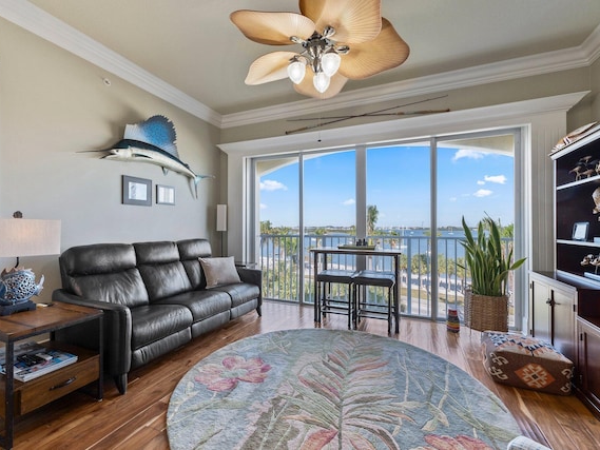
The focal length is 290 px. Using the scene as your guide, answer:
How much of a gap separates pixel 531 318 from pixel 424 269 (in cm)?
118

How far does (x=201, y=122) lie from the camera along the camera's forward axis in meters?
4.30

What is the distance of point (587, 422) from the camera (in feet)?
5.96

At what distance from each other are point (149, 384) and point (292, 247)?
279 cm

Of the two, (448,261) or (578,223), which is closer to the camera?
(578,223)

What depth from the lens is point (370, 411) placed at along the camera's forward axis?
1.80 metres

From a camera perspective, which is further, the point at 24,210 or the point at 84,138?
the point at 84,138

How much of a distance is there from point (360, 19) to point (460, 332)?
315 cm

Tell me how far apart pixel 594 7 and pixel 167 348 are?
4417mm

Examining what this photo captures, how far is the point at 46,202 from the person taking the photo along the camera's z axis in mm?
2422

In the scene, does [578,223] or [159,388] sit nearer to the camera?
[159,388]

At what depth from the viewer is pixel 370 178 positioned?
402 centimetres

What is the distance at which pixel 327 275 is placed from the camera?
3.45 m

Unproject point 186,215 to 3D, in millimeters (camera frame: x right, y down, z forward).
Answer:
(-1634, -136, 4038)

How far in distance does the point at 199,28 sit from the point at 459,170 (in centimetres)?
323

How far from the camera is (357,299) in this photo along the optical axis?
11.6 feet

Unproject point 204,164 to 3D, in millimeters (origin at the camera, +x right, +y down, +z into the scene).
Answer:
(-1486, -927, 4365)

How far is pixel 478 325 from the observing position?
308 centimetres

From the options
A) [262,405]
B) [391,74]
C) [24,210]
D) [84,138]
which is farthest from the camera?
[391,74]

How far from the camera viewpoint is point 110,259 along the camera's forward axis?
2.64m

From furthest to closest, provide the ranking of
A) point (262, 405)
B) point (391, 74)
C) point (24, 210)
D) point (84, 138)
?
point (391, 74) > point (84, 138) > point (24, 210) > point (262, 405)

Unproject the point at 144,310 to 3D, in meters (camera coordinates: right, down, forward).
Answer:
(-1.35, 0.74, 2.43)

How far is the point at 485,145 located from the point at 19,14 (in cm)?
469
